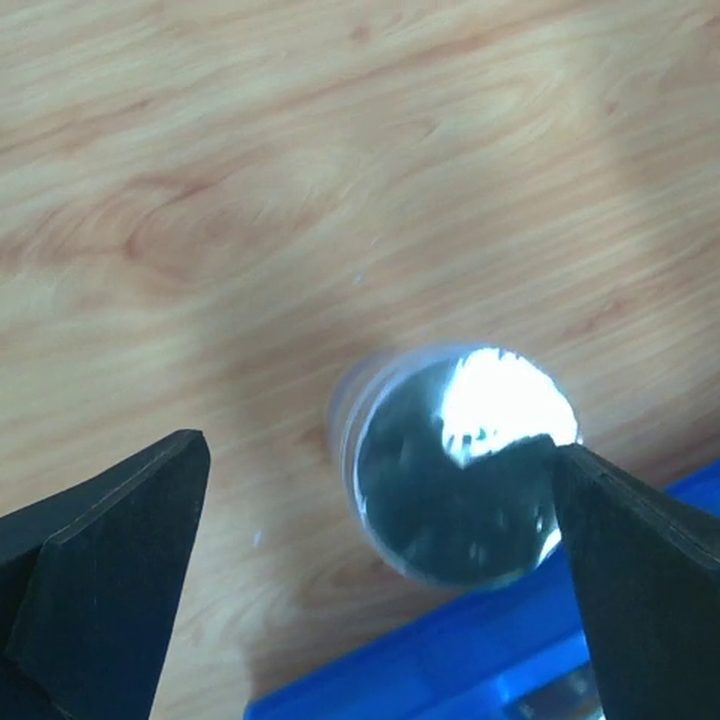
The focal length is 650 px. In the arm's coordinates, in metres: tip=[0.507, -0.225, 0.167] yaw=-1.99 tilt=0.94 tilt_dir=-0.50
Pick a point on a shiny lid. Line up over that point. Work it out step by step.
Shiny lid: at (459, 465)
Going straight down, the gripper lands at: (375, 447)
Error right in the picture ≈ 0.019 m
Error up in the picture ≈ -0.004 m
Picture right, in the arm's axes = (cos(yaw), sin(yaw)) = (cos(-1.99), sin(-1.99)) = (-0.407, -0.913)
Picture up, in the arm's axes = (-sin(yaw), cos(yaw)) = (0.913, -0.407)
Move = error right × picture right + error up × picture up = 0.019 × (-0.407, -0.913) + (-0.004) × (0.913, -0.407) = (-0.011, -0.016) m
Target = tip + move = (0.507, -0.225) + (-0.011, -0.016) = (0.496, -0.241) m
Distance to move = √((-0.011)² + (-0.016)²) = 0.019 m
Lined up already (within 0.02 m)? 0.019 < 0.02, so yes
